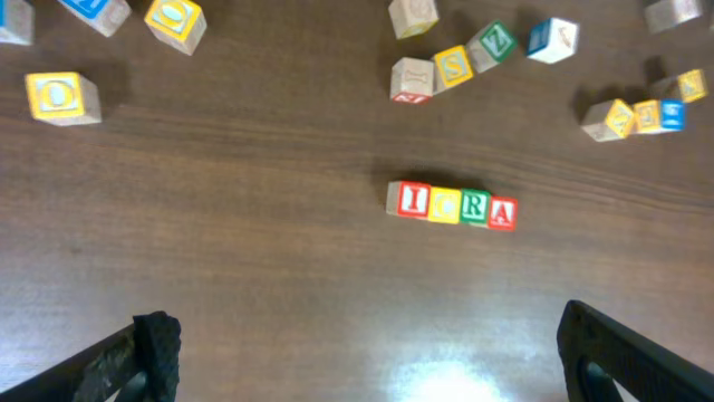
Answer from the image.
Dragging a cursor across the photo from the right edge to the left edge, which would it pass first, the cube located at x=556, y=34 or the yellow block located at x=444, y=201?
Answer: the cube
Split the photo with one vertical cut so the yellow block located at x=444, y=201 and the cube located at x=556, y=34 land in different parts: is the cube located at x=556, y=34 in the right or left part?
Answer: right
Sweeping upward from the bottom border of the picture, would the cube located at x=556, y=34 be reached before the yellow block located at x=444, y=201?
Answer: no
